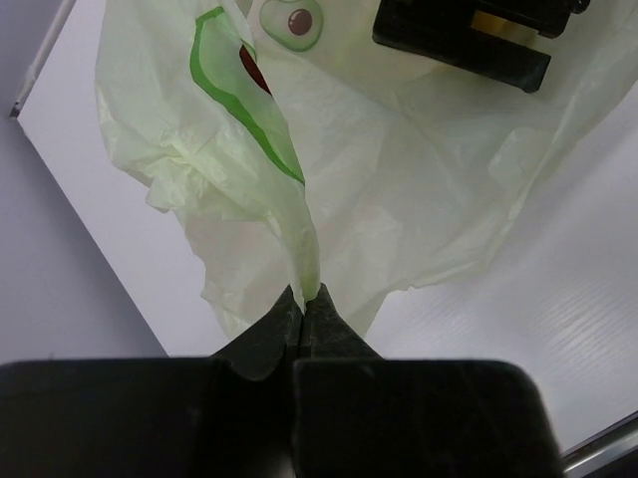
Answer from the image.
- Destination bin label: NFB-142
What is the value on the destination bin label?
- The destination bin label reads NFB-142.
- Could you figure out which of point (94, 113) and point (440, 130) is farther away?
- It's point (94, 113).
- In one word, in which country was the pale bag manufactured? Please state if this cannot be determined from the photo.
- Indeterminable.
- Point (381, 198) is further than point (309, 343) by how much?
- Something like 9.0 inches.
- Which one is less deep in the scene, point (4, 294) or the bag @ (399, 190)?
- That would be the bag @ (399, 190).
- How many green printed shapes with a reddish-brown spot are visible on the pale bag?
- Two printed shapes.
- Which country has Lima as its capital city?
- Lima is the capital city of Peru.
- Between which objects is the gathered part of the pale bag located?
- The gathered part of the pale bag is between the tips of the dark gripper jaws.
